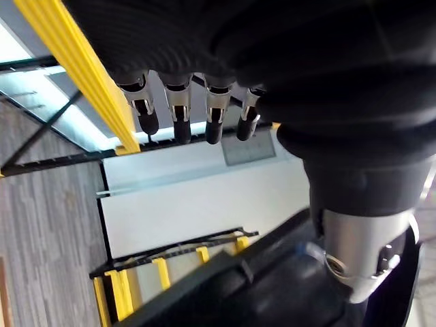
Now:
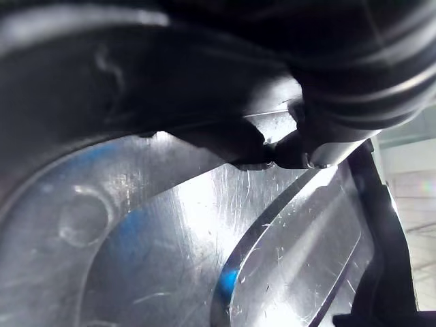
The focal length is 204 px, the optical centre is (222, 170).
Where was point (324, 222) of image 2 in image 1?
hidden
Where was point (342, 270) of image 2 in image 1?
hidden
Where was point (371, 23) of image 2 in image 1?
on the gripper
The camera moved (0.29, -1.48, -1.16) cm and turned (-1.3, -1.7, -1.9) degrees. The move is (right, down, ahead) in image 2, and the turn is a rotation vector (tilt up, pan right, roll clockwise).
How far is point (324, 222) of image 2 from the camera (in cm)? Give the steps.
Same point in image 1: hidden, so can't triangulate
Estimated depth: about 17.3 cm
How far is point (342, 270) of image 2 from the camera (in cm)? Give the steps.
Same point in image 1: hidden, so can't triangulate
Estimated depth: about 18.5 cm
